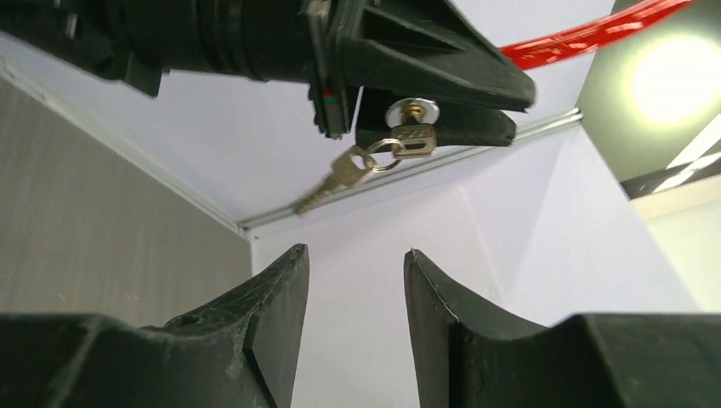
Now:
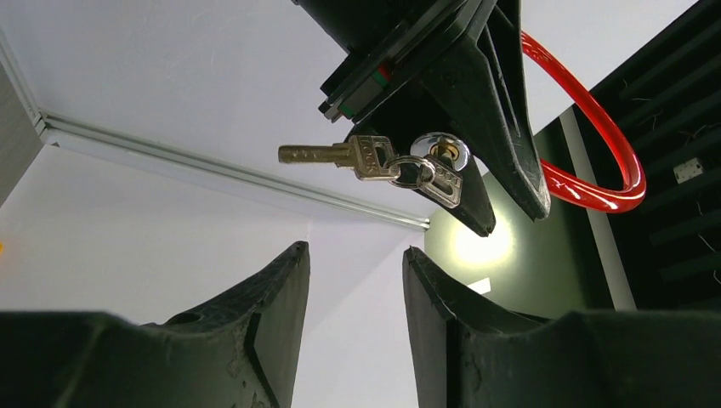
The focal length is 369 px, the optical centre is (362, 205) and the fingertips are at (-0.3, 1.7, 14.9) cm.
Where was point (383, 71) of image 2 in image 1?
[327, 94]
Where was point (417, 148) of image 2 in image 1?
[392, 123]
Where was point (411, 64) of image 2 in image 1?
[334, 79]
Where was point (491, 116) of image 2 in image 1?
[410, 69]
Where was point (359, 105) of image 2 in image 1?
[339, 122]
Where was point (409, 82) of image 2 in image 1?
[346, 89]
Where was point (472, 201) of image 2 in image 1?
[479, 125]
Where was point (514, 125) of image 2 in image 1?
[453, 46]
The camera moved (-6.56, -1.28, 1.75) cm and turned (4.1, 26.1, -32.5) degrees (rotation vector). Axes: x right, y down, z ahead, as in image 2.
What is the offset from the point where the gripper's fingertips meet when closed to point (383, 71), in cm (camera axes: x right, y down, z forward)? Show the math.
In image 1: (327, 94)
Lens distortion: small
Corrected for the turn = (327, 94) rotated by (-4.1, -26.1, 32.5) degrees = (219, 59)
Disparity in x = 219 - 383 = -164 px
Pixels from centre = 219 - 362 = -143 px
Depth = (focal length · move right - pixels from centre · move ahead) / disparity = (369 · (-6.56) - (-143) · 1.75) / (-164) = (-2420.64 - (-250.25)) / (-164) = -2170.39 / (-164) = 13.2 cm
Right of the camera = (x - centre x) · depth / focal length = (383 - 362) · 13.2 / 369 = 0.8 cm
Down from the camera = (y - centre y) · depth / focal length = (71 - 205) · 13.2 / 369 = -4.8 cm
From the fingertips = (right, down, depth) - fingertips = (0.8, -4.8, 13.2) - (-0.3, 1.7, 14.9) = (1.1, -6.5, -1.7) cm
Between the fingers? no
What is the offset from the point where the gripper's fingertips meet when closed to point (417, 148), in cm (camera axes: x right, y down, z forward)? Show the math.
In image 1: (392, 123)
Lens distortion: small
Corrected for the turn = (392, 123) rotated by (-4.1, -26.1, 32.5) degrees = (262, 128)
Disparity in x = 262 - 417 = -155 px
Pixels from centre = 262 - 362 = -100 px
Depth = (focal length · move right - pixels from centre · move ahead) / disparity = (369 · (-6.56) - (-100) · 1.75) / (-155) = (-2420.64 - (-175)) / (-155) = -2245.64 / (-155) = 14.5 cm
Right of the camera = (x - centre x) · depth / focal length = (417 - 362) · 14.5 / 369 = 2.2 cm
Down from the camera = (y - centre y) · depth / focal length = (148 - 205) · 14.5 / 369 = -2.2 cm
From the fingertips = (right, down, depth) - fingertips = (2.2, -2.2, 14.5) - (-0.3, 1.7, 14.9) = (2.5, -3.9, -0.4) cm
Between the fingers? no
